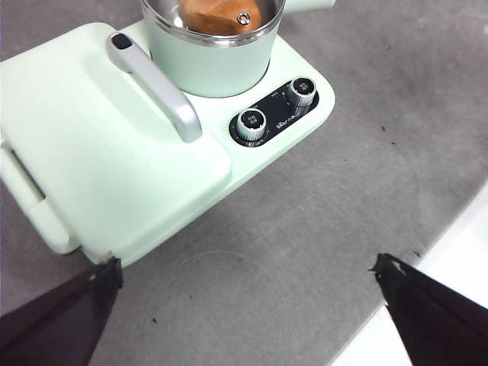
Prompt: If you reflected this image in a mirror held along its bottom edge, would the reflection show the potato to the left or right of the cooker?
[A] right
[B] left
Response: A

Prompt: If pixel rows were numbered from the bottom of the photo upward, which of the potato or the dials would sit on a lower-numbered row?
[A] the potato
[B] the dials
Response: B

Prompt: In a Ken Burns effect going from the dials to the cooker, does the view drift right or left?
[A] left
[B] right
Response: A

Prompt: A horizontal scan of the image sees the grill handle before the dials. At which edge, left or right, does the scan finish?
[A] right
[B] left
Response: A

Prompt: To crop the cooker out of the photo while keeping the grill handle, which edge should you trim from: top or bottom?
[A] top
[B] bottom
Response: B

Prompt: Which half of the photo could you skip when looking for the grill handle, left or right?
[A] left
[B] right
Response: B

